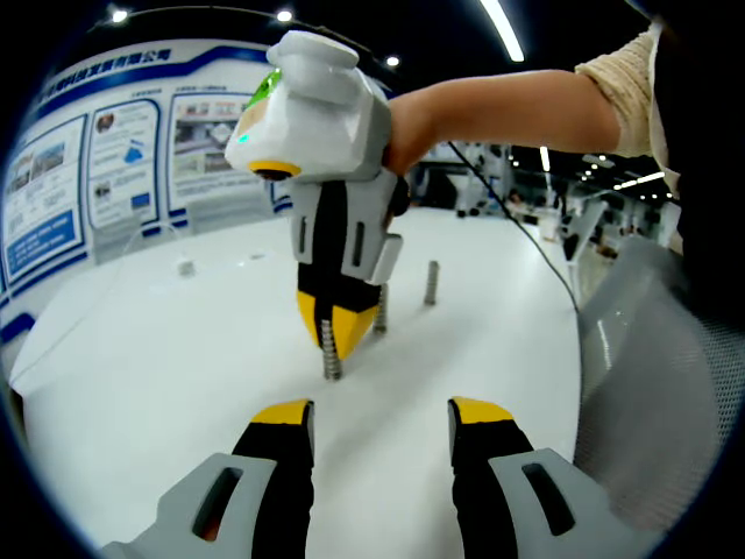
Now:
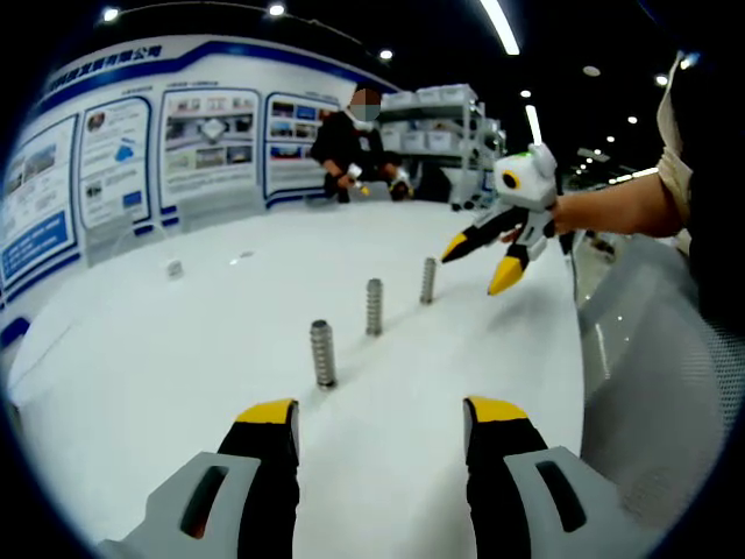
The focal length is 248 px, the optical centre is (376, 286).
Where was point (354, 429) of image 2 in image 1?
[358, 417]
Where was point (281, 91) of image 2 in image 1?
hidden
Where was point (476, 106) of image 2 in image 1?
hidden
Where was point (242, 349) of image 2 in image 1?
[253, 344]
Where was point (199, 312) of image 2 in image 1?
[210, 310]
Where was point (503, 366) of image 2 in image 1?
[502, 363]
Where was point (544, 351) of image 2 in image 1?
[542, 350]
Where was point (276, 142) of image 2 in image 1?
hidden
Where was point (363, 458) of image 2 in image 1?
[366, 444]
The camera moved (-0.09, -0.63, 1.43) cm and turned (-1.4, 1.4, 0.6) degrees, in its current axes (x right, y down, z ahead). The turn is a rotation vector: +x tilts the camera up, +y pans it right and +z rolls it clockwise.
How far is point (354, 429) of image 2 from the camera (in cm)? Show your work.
Same point in image 1: (358, 417)
Lens distortion: too large to triangulate
Depth by eye ≈ 14.7 cm
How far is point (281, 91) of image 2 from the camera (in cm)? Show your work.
Same point in image 1: hidden, so can't triangulate
Depth by eye ≈ 170.2 cm
